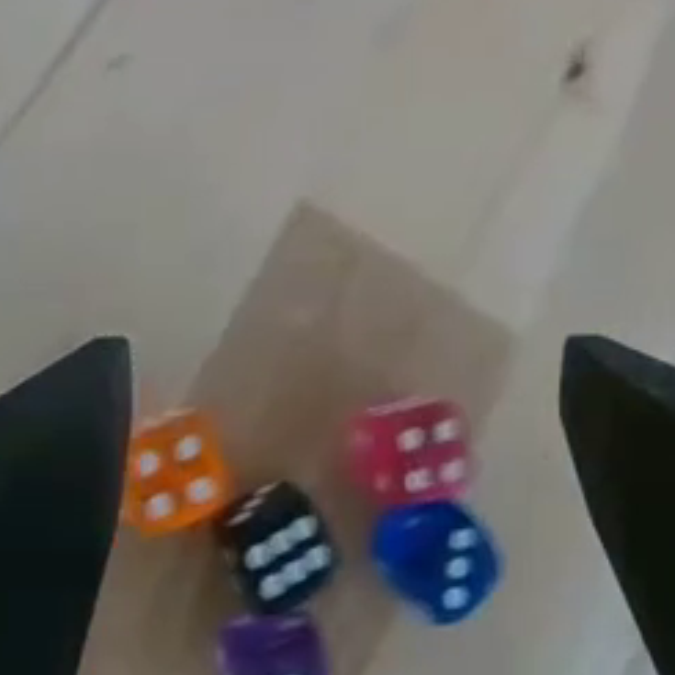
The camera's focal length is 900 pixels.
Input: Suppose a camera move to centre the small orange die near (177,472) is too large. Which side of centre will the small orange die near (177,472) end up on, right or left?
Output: right
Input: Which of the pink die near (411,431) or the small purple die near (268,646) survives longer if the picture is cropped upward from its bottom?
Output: the pink die
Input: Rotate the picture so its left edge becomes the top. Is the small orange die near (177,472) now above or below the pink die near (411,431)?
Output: above
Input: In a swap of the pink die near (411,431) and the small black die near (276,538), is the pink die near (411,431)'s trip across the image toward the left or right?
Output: left
